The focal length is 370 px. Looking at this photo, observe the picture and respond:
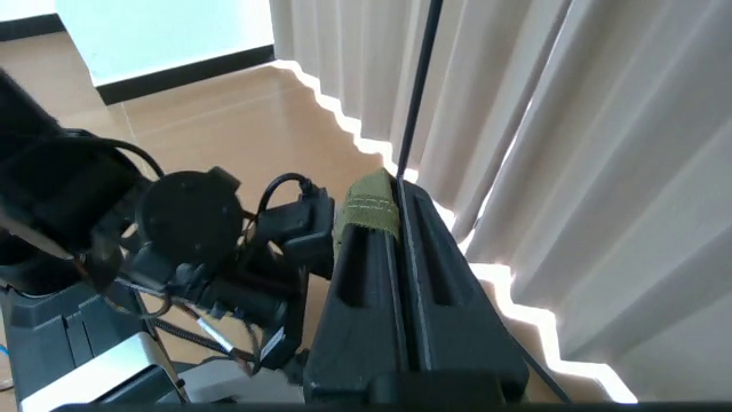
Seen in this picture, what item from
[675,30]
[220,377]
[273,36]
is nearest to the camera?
[675,30]

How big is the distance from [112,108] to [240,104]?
0.624 m

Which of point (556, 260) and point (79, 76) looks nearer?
point (556, 260)

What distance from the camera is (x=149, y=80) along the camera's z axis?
179.4 centimetres

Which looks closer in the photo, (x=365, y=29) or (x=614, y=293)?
(x=614, y=293)

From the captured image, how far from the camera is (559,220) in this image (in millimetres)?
832

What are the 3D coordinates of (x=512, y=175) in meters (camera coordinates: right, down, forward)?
(0.352, -0.082, 0.882)

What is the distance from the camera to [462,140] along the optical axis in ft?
3.432

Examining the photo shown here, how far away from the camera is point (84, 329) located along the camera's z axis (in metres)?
0.468

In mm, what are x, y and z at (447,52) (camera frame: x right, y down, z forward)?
(222, -425, 991)

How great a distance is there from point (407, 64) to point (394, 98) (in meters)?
0.212

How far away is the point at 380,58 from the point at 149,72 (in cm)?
124.6

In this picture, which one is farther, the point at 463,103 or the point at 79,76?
the point at 79,76

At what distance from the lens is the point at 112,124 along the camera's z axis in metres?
1.668

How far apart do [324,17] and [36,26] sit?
2108 millimetres

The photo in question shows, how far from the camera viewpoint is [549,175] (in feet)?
2.733

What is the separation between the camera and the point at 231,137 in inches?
62.29

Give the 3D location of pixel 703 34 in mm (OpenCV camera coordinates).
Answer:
(462, -241, 499)

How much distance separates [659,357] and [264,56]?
200.5 centimetres

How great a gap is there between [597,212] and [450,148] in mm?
448

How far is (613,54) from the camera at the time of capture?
616 millimetres

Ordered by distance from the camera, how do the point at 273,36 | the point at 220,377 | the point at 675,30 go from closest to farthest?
the point at 675,30
the point at 220,377
the point at 273,36

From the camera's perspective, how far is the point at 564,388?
94.3cm
